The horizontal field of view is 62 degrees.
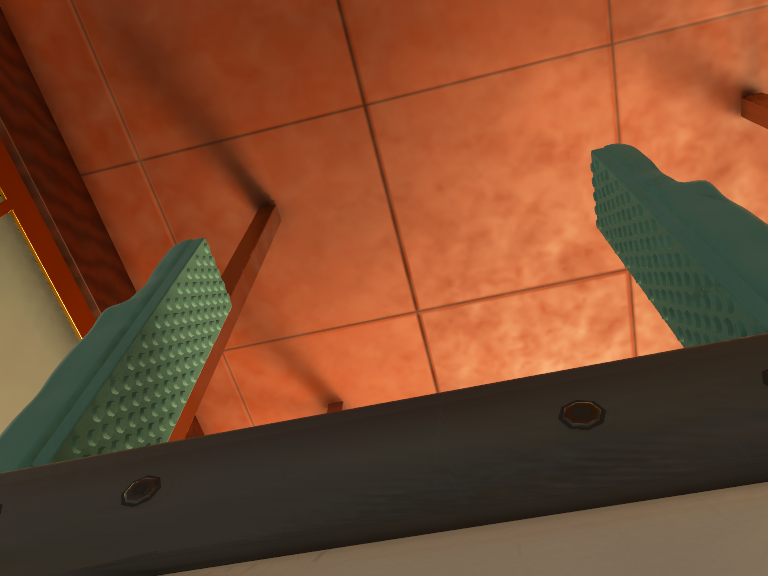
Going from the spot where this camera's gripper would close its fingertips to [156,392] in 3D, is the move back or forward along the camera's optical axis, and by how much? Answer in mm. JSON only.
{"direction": "back", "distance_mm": 44}

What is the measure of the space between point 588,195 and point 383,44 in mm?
390

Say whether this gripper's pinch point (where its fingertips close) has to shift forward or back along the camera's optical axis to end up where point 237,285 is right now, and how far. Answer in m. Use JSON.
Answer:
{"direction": "forward", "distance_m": 0.587}

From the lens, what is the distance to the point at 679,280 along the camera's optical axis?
12.1 centimetres

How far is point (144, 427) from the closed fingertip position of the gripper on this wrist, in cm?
8.7

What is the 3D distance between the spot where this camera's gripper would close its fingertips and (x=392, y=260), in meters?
0.876

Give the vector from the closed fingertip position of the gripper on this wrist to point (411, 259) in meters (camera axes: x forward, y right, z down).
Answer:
(0.873, 0.041, -0.031)

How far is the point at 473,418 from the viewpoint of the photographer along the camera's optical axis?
0.071 m

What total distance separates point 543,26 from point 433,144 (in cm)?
22.2

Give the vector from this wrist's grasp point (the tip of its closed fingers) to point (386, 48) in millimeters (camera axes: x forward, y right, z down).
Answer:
(722, -1, -324)

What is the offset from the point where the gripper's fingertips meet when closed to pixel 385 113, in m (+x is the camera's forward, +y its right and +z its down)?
(0.764, -0.002, -0.243)

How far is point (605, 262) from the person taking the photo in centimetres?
105.3

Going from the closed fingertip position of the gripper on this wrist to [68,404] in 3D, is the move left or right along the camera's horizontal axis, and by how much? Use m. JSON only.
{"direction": "left", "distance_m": 0.062}

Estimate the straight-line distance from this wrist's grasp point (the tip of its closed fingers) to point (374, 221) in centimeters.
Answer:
84.9

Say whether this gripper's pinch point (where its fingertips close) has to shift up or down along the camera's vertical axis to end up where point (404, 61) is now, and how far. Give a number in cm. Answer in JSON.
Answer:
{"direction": "up", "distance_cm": 30.8}

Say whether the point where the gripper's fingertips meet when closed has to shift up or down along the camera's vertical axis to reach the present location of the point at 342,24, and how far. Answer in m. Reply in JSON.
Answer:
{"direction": "up", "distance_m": 0.353}

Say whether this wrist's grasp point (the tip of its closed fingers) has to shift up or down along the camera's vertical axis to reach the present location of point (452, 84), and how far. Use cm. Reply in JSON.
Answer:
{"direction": "up", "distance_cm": 28.0}

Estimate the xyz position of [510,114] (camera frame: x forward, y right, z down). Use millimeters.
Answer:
(945, 187, -257)

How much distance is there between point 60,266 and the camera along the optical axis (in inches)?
36.02

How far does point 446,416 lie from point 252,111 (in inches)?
37.18
